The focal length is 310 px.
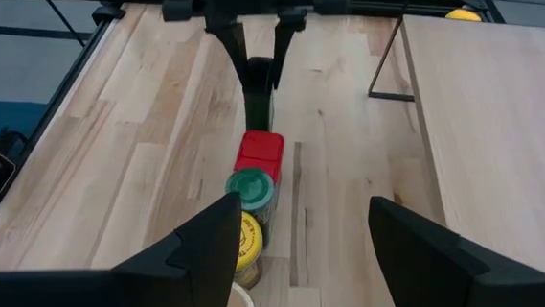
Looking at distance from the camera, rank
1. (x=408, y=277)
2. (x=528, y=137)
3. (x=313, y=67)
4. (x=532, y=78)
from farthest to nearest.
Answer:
(x=313, y=67), (x=532, y=78), (x=528, y=137), (x=408, y=277)

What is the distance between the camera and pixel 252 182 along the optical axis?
0.943ft

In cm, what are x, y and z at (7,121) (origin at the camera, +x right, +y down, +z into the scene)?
(-49.6, -6.0, 58.3)

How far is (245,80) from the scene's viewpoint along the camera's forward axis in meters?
0.34

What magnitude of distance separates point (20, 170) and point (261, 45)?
41.4cm

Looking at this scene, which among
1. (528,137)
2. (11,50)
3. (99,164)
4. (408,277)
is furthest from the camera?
(11,50)

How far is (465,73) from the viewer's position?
318 mm

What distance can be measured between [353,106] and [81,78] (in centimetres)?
44.8

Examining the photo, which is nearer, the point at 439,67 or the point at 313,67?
the point at 439,67

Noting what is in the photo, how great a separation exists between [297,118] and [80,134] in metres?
0.32

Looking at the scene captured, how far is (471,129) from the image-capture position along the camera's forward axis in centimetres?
27.6

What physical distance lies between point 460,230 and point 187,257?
0.23m

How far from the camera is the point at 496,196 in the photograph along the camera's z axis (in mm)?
239

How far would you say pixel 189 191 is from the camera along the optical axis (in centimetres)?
40.1

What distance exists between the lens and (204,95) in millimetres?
497

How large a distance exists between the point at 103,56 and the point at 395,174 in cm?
52.1

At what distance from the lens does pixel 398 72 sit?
535mm

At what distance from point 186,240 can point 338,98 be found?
459 mm

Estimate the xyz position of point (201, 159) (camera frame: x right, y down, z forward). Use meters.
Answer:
(-0.097, 0.009, 0.428)

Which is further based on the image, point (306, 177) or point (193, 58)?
point (193, 58)

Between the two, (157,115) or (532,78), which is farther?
(157,115)

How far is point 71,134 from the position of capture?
0.45 metres

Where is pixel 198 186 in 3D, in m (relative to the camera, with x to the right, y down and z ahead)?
(-0.096, 0.043, 0.405)
